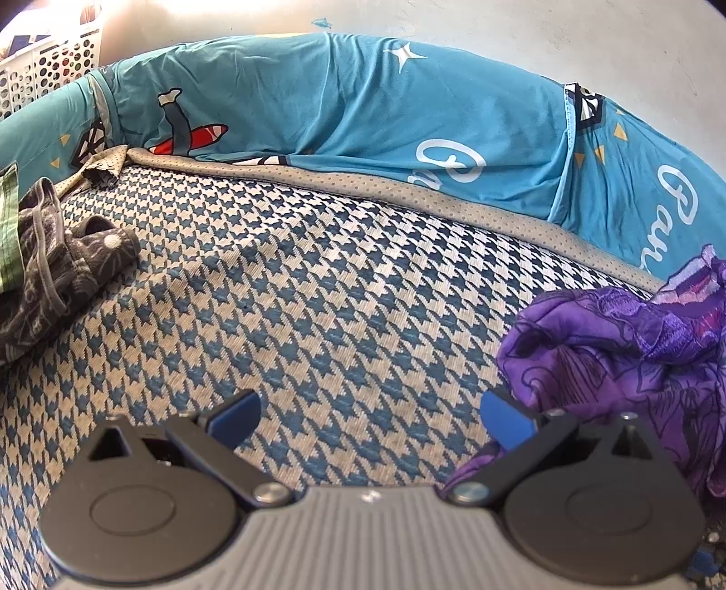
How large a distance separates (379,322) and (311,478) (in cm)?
11.9

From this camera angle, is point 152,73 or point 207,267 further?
point 152,73

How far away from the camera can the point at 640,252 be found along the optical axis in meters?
0.32

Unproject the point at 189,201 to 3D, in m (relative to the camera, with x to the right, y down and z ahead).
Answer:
(-0.198, -0.122, 0.318)

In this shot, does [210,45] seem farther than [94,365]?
Yes

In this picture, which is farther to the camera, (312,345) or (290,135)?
(290,135)

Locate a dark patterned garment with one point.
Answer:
(59, 272)

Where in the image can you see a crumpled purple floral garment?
(613, 345)

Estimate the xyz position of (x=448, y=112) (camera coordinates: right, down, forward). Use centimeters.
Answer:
(8.3, -21.3, 30.7)

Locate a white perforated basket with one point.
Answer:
[50, 59]

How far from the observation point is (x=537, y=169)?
0.31 meters

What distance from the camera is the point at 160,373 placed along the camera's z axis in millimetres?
197

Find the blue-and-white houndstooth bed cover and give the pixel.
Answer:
(295, 295)

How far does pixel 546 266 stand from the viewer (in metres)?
0.30

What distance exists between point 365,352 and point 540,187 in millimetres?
260

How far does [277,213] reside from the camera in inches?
12.38

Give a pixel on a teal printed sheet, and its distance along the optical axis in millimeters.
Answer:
(363,114), 325 millimeters

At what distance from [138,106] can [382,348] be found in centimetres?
52.1

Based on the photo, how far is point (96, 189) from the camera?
1.069 feet

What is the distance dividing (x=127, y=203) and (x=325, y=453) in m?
0.36

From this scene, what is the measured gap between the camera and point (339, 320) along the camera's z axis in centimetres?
24.1

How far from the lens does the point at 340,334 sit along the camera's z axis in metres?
0.23
